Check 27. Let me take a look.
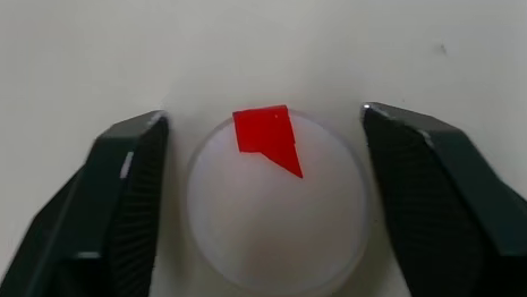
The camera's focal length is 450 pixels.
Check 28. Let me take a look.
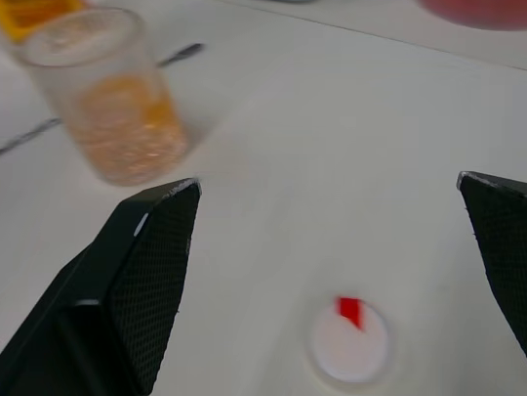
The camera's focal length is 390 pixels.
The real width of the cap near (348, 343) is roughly 3.8 cm.
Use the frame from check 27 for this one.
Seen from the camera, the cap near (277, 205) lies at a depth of 8.8 cm.
